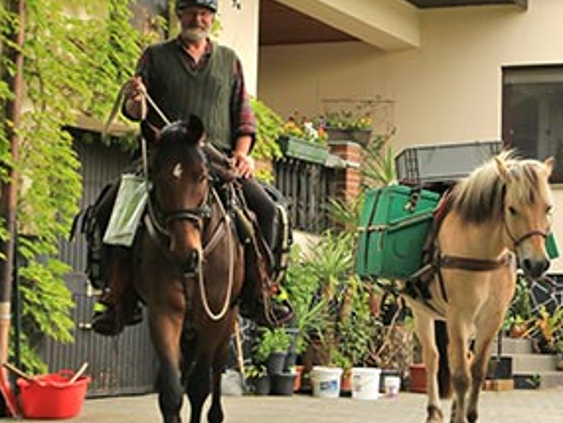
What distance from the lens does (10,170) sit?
1194cm

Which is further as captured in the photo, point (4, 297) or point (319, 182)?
point (319, 182)

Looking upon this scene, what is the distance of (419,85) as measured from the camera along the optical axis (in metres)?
19.8

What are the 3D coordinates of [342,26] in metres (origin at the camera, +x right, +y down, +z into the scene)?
(0.83, -2.50, 18.35)

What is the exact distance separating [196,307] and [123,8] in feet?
20.8

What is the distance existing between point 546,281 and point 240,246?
11888 mm

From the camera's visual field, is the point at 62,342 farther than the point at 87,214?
Yes

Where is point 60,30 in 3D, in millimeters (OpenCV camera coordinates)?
(-1971, -1620, 12445)

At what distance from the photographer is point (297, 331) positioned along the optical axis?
15.2 meters

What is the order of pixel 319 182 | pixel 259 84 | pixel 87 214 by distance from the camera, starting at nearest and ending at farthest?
pixel 87 214 → pixel 319 182 → pixel 259 84

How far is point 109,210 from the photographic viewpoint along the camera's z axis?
7.57m

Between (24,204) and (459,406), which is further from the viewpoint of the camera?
(24,204)

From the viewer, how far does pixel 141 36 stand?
1321cm

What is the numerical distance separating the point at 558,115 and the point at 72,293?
28.3ft

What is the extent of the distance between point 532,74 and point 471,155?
859 centimetres

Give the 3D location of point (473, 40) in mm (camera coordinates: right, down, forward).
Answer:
(2780, -2490, 19574)

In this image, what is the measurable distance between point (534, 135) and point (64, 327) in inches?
358

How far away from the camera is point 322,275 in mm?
15729

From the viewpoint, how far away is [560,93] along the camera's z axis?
1922 centimetres

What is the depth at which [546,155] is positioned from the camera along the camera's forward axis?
19.2 meters

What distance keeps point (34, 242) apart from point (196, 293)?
5245mm

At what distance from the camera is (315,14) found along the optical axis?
58.1 feet

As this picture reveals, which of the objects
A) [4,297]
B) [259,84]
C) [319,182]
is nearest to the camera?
[4,297]
